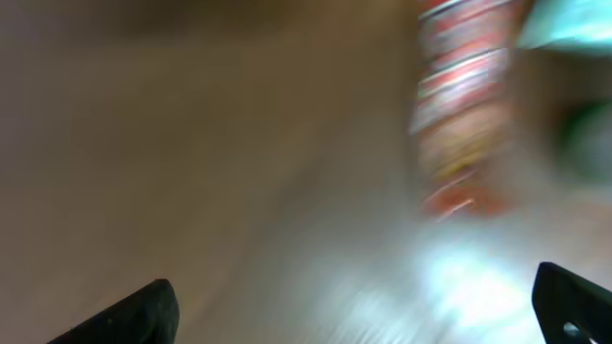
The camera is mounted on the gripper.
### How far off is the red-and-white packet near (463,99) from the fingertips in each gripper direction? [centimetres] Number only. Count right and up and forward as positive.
[8.0, 1.6, 17.1]

